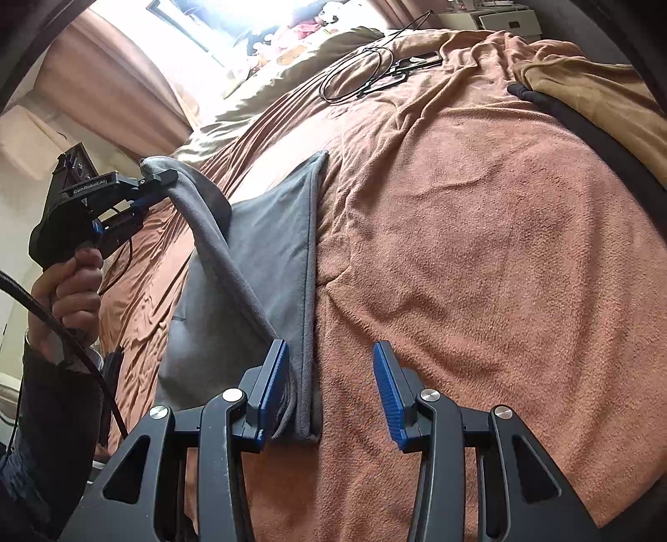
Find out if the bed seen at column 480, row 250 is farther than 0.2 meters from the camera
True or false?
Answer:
false
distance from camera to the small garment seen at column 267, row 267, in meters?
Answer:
0.258 meters, roughly.
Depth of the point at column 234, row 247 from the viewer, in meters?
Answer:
Looks like 0.334 meters.
